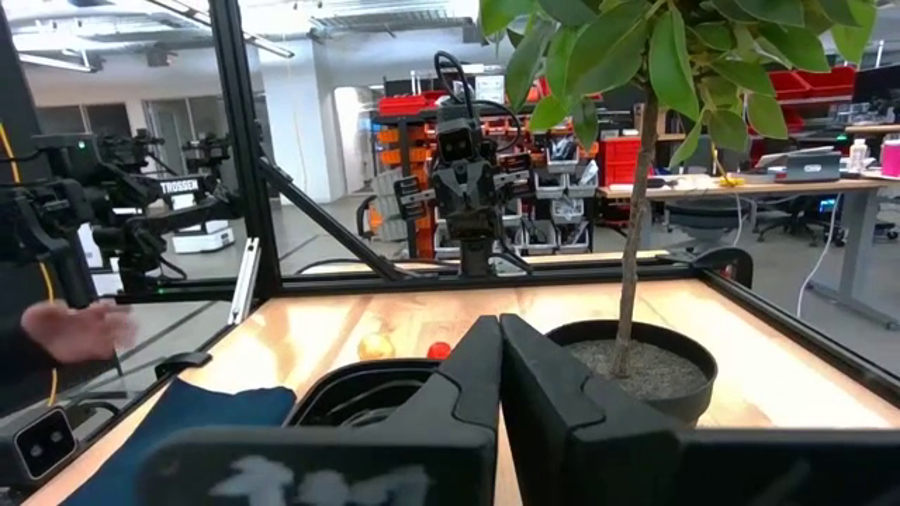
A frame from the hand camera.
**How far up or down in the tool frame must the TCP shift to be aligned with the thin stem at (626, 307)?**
Down: 0.088 m.

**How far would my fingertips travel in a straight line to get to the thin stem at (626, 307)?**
0.230 m.

